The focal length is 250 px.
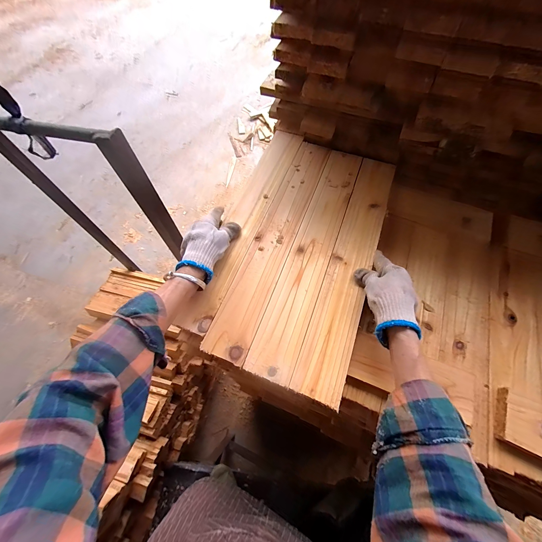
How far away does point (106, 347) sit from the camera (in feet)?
0.929

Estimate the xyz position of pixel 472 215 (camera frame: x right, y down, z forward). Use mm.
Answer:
(407, -112, 516)

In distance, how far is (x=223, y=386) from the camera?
1870mm

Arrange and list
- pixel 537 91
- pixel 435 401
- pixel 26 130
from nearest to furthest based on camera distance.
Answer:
pixel 435 401 → pixel 537 91 → pixel 26 130

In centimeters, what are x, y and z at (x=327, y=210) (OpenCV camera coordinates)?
(11.1, -12.0, 50.3)

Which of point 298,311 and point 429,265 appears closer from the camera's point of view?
point 298,311

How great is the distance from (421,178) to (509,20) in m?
0.273

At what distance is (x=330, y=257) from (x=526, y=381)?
350 mm

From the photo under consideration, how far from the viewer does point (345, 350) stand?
37.8 centimetres

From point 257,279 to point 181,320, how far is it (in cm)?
14.0

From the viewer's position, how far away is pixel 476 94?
0.420 metres

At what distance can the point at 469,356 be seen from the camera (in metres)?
0.407

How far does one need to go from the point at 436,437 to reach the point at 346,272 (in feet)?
0.809

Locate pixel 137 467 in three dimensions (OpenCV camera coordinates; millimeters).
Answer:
(-483, 714, 924)

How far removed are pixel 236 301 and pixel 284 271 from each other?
9.8 cm

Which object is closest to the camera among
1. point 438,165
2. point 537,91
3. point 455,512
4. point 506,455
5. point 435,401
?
point 455,512

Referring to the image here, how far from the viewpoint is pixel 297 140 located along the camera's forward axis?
0.597 metres

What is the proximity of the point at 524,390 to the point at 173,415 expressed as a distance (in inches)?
46.36

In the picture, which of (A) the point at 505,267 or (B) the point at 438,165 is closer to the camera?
(A) the point at 505,267

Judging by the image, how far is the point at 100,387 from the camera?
25.0 cm

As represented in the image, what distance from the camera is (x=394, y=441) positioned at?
0.280m

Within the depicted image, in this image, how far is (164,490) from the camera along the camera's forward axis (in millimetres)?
1031

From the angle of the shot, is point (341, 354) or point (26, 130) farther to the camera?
point (26, 130)
